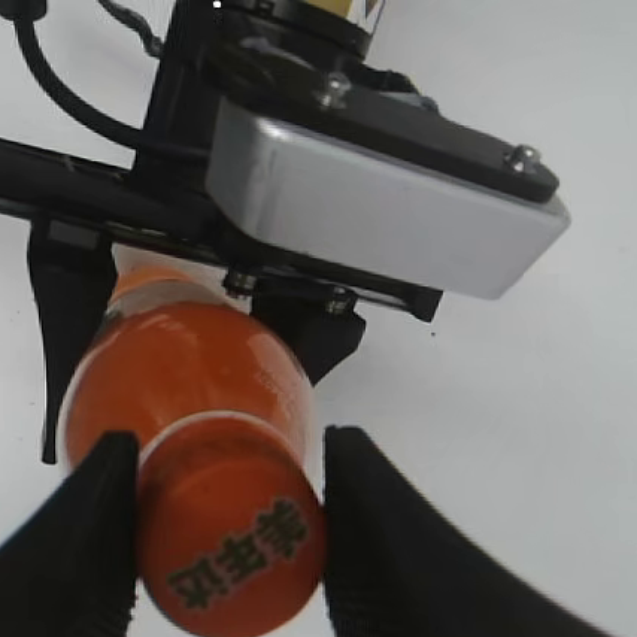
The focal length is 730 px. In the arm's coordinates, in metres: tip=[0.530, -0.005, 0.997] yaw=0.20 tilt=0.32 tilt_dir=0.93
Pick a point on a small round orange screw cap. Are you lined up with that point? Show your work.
Small round orange screw cap: at (233, 557)
Where the gripper would land: (233, 484)
Gap right in the picture ≈ -0.005 m
Gap up in the picture ≈ -0.003 m
Picture right, in the arm's axes = (cos(yaw), sin(yaw)) = (cos(0.20), sin(0.20)) = (0.980, 0.199)
Picture up, in the arm's axes = (-sin(yaw), cos(yaw)) = (-0.199, 0.980)
Move = gap right × picture right + gap up × picture up = -0.005 × (0.980, 0.199) + (-0.003) × (-0.199, 0.980) = (-0.004, -0.004) m
Target = tip + move = (0.530, -0.005) + (-0.004, -0.004) = (0.526, -0.009) m
Length of the move = √((-0.004)² + (-0.004)²) = 0.006 m
Lined up (within 0.02 m)? 0.006 < 0.02, so yes
